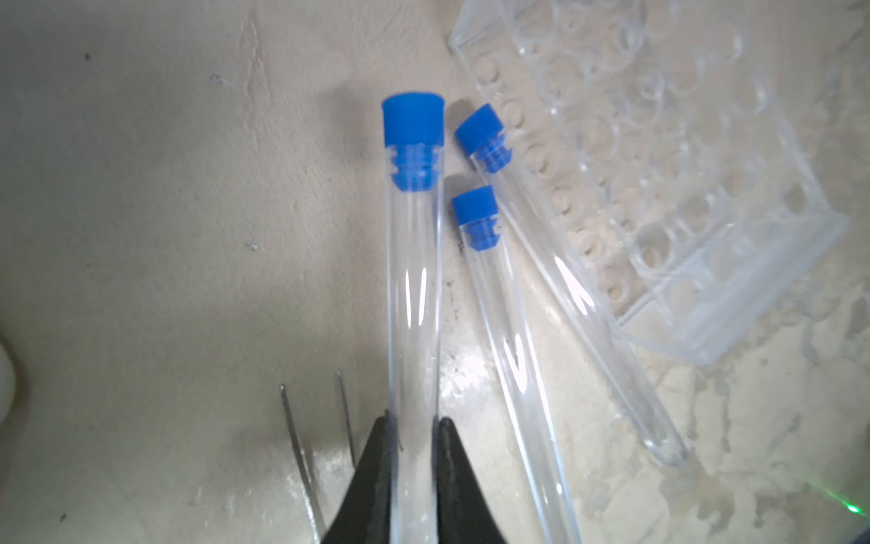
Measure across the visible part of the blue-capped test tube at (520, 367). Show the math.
True size ≈ 1.7 cm
Opposite edges: (498, 374), (537, 363)
Size in the image = sqrt((537 - 498)^2 + (374 - 363)^2) = 41 px
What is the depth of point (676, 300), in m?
0.138
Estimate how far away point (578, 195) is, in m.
0.128
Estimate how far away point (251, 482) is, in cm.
11.0
